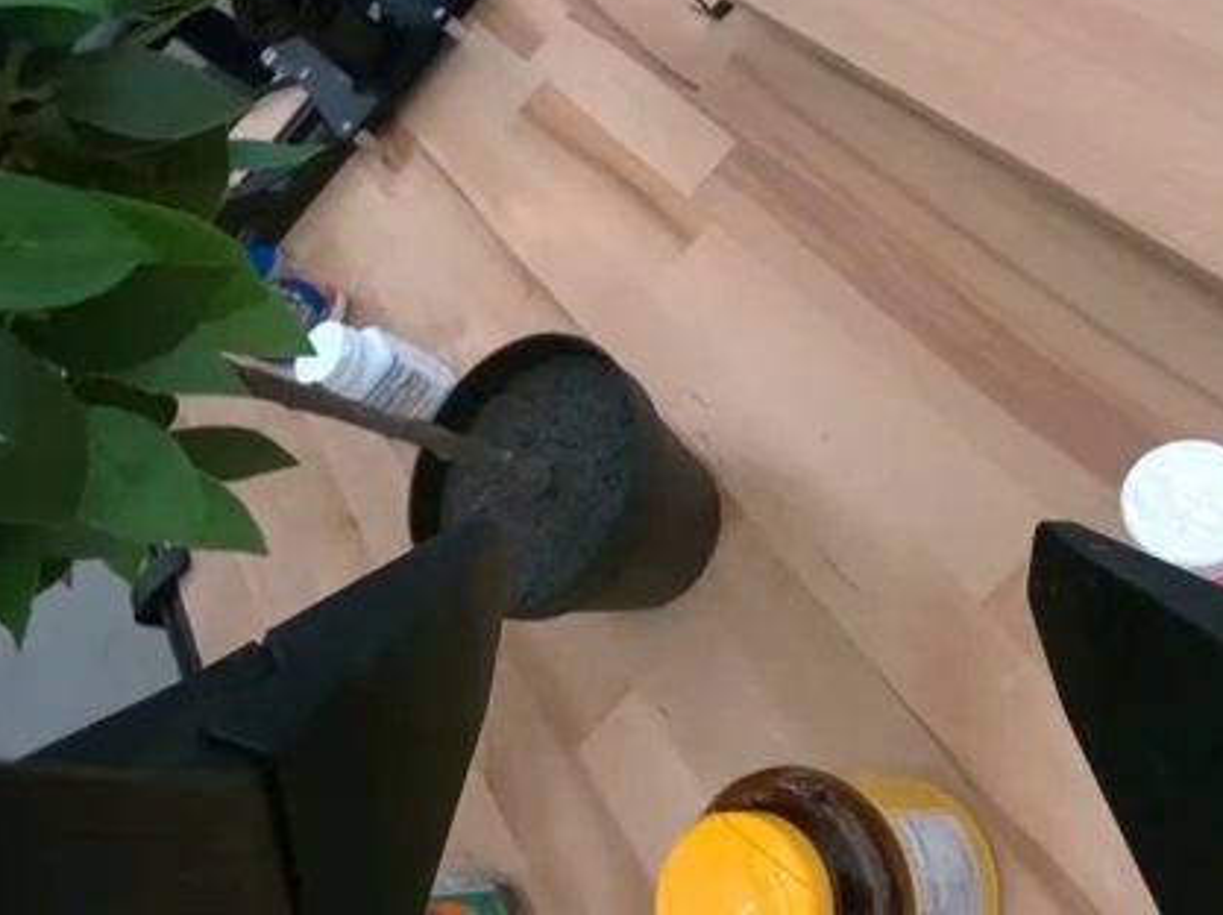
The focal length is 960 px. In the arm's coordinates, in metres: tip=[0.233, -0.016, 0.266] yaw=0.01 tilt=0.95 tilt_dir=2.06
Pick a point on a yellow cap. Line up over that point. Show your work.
Yellow cap: pixel (743, 869)
Where the gripper would land: (1166, 748)
Error right in the picture ≈ -0.088 m
Error up in the picture ≈ -0.036 m
Picture right, in the arm's axes = (cos(yaw), sin(yaw)) = (cos(0.01), sin(0.01)) = (1.000, 0.010)
Picture up, in the arm's axes = (-sin(yaw), cos(yaw)) = (-0.010, 1.000)
Move = error right × picture right + error up × picture up = -0.088 × (1.000, 0.010) + (-0.036) × (-0.010, 1.000) = (-0.088, -0.037) m
Goal = tip + move = (0.233, -0.016) + (-0.088, -0.037) = (0.145, -0.053) m
Distance to move = √((-0.088)² + (-0.037)²) = 0.095 m
Already lined up (within 0.02 m)? 0.095 ≥ 0.02, so no
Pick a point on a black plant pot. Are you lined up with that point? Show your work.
Black plant pot: pixel (614, 535)
Where the gripper would land: (1166, 748)
Error right in the picture ≈ -0.163 m
Error up in the picture ≈ 0.076 m
Picture right, in the arm's axes = (cos(yaw), sin(yaw)) = (cos(0.01), sin(0.01)) = (1.000, 0.010)
Picture up, in the arm's axes = (-sin(yaw), cos(yaw)) = (-0.010, 1.000)
Move = error right × picture right + error up × picture up = -0.163 × (1.000, 0.010) + 0.076 × (-0.010, 1.000) = (-0.164, 0.074) m
Goal = tip + move = (0.233, -0.016) + (-0.164, 0.074) = (0.069, 0.058) m
Distance to move = √((-0.164)² + 0.074²) = 0.180 m
Lined up (within 0.02 m)? 0.180 ≥ 0.02, so no
